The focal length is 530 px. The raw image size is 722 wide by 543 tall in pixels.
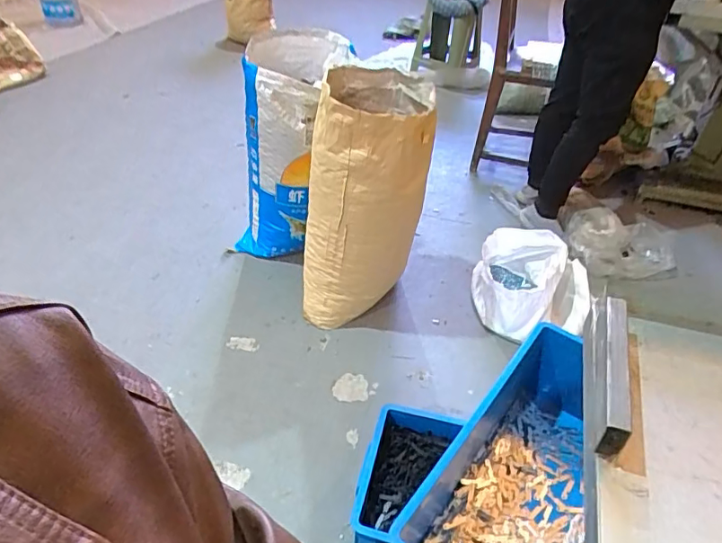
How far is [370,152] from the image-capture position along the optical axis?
51.97 inches

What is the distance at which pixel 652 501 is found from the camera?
1.393 feet

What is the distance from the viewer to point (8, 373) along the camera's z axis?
17.6cm

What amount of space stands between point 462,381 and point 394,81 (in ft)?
2.970

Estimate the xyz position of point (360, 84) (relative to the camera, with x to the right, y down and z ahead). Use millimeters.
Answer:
(-1, -545, 1563)

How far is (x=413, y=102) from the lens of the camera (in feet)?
5.080

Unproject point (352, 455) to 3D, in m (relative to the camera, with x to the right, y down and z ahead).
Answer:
(-0.022, 0.464, 1.351)

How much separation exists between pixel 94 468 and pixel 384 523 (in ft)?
3.303

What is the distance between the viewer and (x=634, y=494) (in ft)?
1.405

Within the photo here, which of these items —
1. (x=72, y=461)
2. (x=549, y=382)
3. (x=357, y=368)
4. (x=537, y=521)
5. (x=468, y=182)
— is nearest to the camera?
(x=72, y=461)

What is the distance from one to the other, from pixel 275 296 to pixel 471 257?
78.8 centimetres

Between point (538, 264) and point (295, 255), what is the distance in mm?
850

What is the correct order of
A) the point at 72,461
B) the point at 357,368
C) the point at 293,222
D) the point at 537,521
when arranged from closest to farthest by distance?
the point at 72,461 → the point at 537,521 → the point at 357,368 → the point at 293,222

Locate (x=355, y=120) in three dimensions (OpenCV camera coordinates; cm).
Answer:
(-1.4, -35.6, 126.6)

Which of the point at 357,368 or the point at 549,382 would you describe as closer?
the point at 549,382

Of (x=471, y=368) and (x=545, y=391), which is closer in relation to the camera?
(x=545, y=391)

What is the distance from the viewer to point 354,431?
141.7 cm

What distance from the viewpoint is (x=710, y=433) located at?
1.563ft

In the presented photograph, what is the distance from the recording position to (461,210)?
235.7 cm

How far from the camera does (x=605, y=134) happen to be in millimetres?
2221

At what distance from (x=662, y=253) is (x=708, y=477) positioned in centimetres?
190.4

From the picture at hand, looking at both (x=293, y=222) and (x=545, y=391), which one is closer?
(x=545, y=391)

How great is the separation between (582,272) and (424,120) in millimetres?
897
